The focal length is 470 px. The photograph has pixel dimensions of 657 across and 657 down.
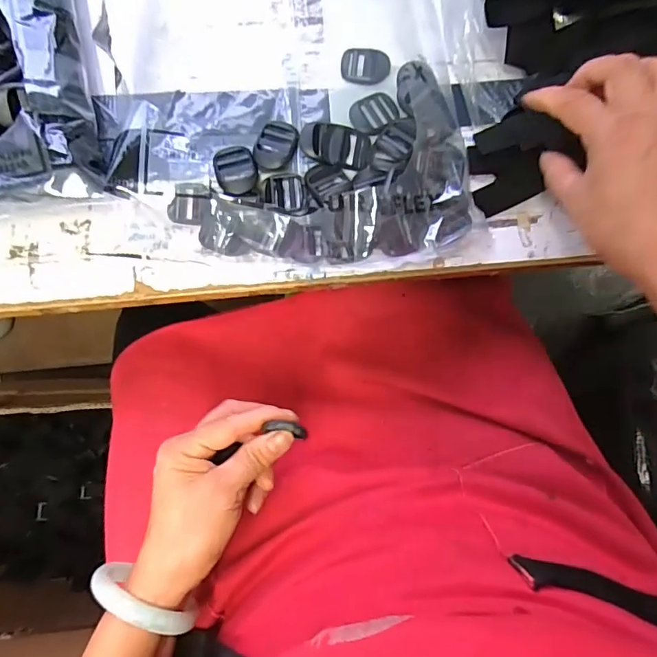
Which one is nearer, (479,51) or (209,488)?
(209,488)

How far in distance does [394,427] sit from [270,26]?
363 mm

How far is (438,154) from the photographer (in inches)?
14.71

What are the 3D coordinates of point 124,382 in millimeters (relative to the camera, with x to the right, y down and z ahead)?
(-187, 49, 432)

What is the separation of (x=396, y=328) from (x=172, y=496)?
10.45 inches

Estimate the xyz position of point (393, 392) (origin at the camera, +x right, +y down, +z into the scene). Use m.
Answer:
(0.063, 0.061, 0.455)

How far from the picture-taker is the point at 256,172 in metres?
0.37

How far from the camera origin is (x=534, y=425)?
0.39 m

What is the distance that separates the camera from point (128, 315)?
851 mm

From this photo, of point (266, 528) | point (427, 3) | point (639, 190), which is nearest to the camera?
point (639, 190)

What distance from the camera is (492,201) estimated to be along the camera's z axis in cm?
37.5

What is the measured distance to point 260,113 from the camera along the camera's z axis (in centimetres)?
37.5

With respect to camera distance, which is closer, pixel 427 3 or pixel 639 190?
pixel 639 190

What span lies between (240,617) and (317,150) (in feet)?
1.12

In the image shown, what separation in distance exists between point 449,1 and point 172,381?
0.39m

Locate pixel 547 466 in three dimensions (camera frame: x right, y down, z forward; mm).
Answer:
(173, 109, 372)

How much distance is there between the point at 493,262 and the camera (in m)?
0.37

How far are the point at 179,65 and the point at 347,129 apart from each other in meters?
0.15

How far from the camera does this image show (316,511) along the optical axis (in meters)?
0.36

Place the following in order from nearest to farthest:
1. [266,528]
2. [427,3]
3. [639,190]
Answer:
[639,190]
[266,528]
[427,3]

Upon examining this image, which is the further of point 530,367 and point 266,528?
point 530,367

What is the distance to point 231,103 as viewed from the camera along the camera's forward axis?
377 millimetres

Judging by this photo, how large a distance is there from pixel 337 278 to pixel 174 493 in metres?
0.19
